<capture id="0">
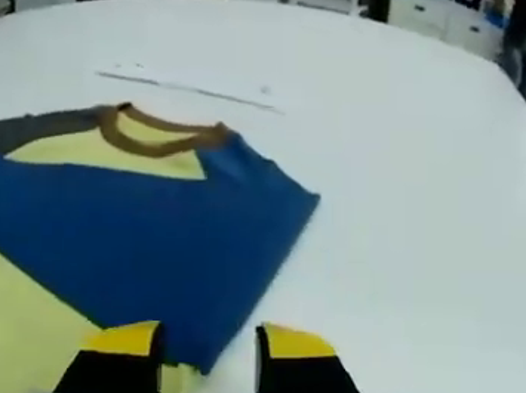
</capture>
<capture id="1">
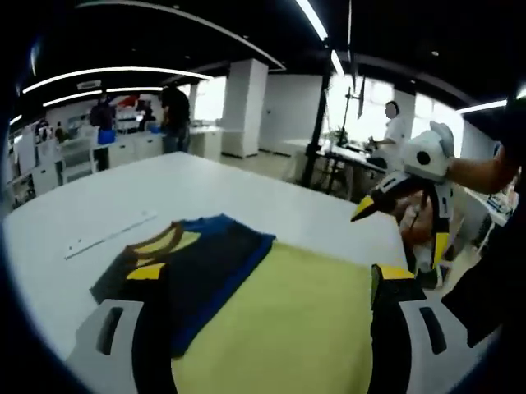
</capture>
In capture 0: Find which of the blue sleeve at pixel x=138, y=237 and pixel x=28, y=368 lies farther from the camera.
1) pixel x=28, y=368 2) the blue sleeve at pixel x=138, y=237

2

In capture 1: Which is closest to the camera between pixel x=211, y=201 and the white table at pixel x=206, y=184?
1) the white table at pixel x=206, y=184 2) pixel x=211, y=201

2

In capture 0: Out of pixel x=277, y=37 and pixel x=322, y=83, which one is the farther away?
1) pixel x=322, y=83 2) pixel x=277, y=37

2

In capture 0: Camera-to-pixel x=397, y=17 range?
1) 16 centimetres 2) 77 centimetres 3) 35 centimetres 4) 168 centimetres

4

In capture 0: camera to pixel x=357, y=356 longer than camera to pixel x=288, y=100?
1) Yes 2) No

2

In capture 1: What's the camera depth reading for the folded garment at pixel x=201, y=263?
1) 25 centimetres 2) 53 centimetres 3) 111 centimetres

1

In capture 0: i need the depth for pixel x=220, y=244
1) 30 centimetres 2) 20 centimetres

2

